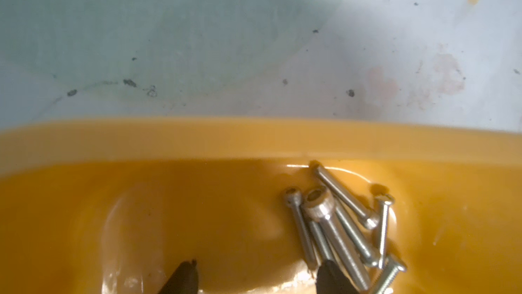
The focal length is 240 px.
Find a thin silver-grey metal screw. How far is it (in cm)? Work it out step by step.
Location: (368, 218)
Edge pixels: (311, 161), (376, 226)
Size in pixels = √((376 - 311)² + (226 - 161)²) = 92 px
Physical size ≈ 3.8 cm
Depth = focal length × physical size / size in pixels = 240 × 3.8 / 92 = 9.9 cm
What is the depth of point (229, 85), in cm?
9.5
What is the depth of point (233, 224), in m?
0.10
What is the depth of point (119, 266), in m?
0.09
